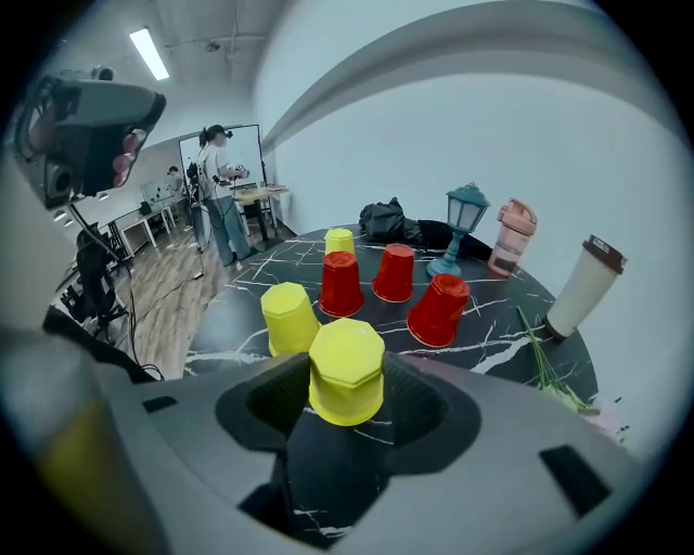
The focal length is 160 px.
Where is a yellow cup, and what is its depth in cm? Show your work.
Position in the image: (338, 240)
Opposite edges: (325, 242), (352, 242)
Size in the image = 352 - 325 = 27 px
Real size ~ 5.0 cm
Distance from the camera = focal length * real size / size in the image = 160 * 5.0 / 27 = 29.6 cm
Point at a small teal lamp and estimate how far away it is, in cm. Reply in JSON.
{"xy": [468, 205], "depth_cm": 21.8}
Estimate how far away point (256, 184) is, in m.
2.145
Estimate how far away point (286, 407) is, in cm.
7.1
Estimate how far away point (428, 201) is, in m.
0.601
